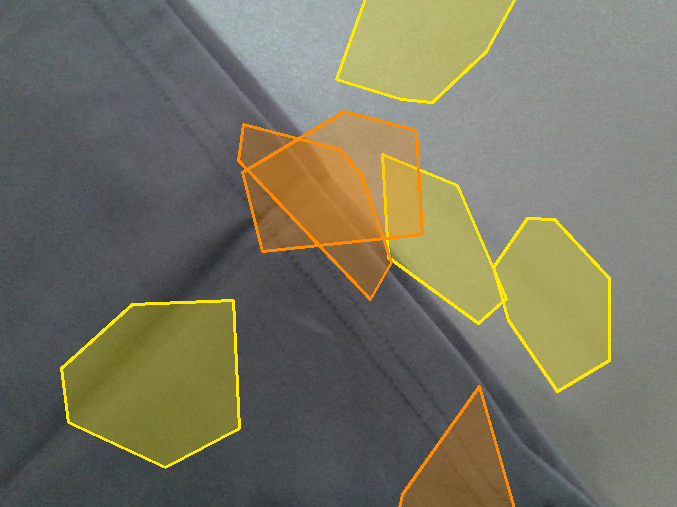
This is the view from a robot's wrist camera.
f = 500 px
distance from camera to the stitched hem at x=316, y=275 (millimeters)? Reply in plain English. Roughly 152 mm from the viewpoint.
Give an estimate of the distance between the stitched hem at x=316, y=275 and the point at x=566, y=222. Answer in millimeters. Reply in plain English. About 78 mm apart.
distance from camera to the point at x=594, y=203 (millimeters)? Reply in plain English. It's 153 mm away.
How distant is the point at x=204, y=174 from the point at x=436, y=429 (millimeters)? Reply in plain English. Looks like 105 mm.
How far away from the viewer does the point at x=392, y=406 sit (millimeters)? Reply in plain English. The point at x=392, y=406 sits about 147 mm away.
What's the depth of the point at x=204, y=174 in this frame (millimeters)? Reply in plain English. It's 157 mm away.
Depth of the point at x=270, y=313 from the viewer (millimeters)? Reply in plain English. Maybe 152 mm.
